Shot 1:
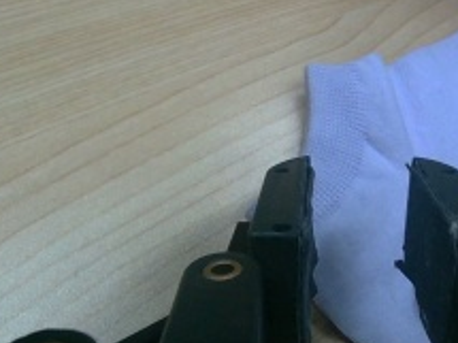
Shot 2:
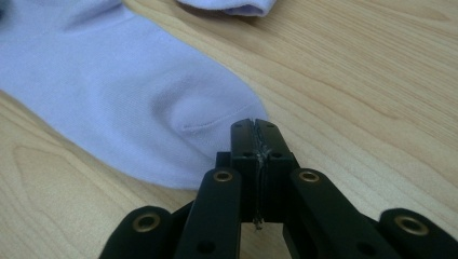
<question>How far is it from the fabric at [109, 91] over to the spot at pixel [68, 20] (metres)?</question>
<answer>0.057 m.</answer>
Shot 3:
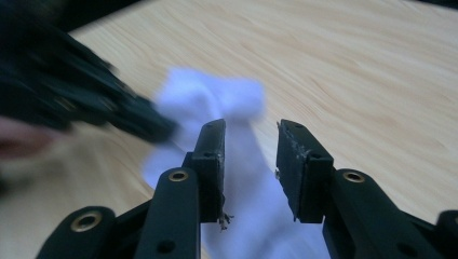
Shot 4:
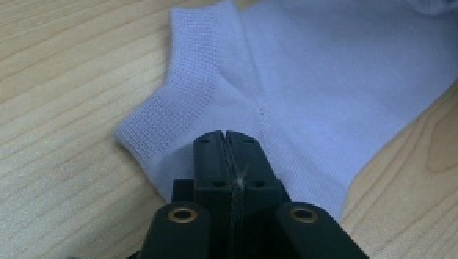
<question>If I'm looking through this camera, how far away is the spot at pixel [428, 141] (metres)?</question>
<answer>0.147 m.</answer>
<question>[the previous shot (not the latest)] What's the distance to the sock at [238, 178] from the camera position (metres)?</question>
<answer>0.204 m.</answer>
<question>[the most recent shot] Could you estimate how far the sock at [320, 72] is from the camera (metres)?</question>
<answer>0.147 m.</answer>
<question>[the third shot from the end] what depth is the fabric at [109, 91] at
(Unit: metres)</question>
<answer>0.124 m.</answer>
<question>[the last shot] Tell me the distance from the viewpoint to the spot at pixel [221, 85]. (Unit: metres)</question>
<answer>0.126 m.</answer>
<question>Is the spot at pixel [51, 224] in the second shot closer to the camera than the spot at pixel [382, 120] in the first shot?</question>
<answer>Yes.</answer>
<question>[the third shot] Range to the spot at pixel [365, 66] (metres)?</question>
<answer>0.282 m.</answer>
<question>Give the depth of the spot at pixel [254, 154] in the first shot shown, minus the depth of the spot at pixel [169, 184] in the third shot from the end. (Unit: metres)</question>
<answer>0.036 m.</answer>
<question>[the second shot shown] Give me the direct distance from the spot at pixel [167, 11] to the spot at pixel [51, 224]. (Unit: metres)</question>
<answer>0.134 m.</answer>
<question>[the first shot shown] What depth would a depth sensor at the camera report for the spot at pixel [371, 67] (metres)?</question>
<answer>0.152 m.</answer>
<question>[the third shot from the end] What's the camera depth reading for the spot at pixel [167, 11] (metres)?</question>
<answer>0.152 m.</answer>
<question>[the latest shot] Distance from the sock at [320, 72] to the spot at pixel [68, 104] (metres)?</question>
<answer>0.100 m.</answer>
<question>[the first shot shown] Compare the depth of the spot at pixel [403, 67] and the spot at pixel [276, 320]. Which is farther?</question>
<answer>The spot at pixel [403, 67].</answer>
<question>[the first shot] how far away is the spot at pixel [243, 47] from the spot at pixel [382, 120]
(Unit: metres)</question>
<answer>0.057 m.</answer>
